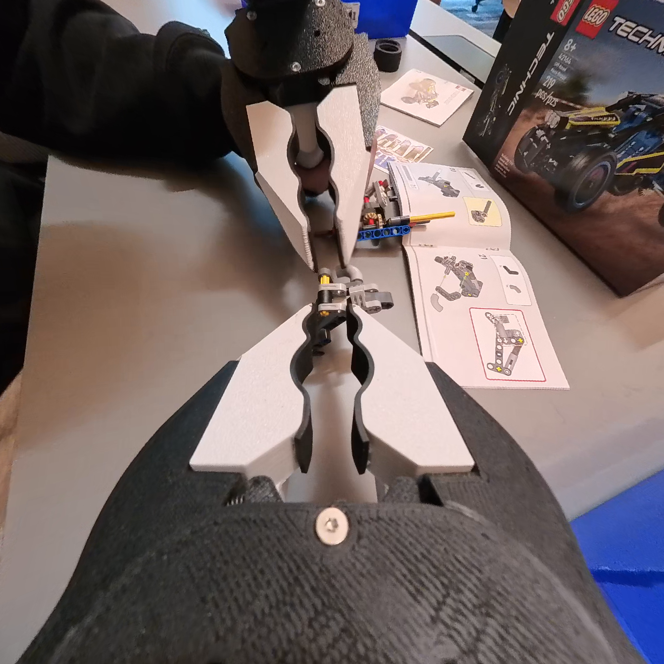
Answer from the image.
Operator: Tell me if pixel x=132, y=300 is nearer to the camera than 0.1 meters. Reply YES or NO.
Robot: NO
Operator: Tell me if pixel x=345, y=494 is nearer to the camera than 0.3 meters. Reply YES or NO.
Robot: YES
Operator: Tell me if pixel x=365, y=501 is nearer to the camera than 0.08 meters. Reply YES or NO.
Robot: NO
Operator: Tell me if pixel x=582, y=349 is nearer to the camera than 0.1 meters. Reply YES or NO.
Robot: NO
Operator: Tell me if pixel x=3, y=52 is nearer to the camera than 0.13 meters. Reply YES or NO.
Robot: NO
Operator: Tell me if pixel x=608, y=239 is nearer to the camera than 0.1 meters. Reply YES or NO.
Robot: NO
